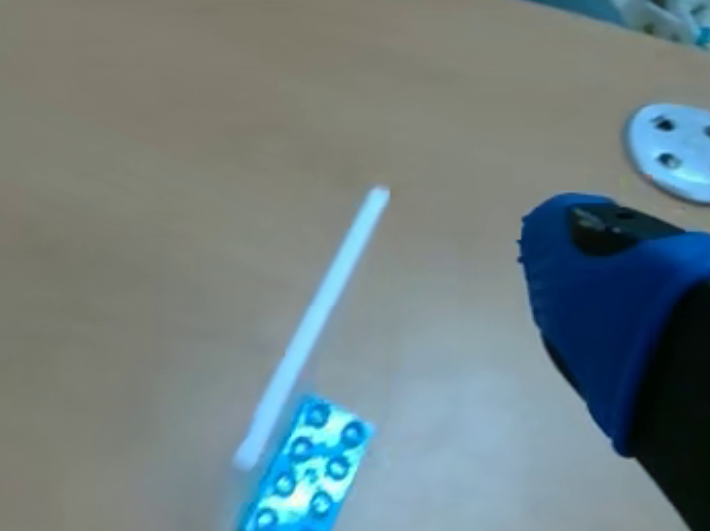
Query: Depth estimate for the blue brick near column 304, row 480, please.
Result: 13.0 in
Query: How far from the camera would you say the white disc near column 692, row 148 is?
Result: 19.2 in
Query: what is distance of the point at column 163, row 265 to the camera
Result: 15.4 in
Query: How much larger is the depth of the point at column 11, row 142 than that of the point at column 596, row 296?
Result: 12.2 in
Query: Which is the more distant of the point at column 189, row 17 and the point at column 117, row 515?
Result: The point at column 189, row 17
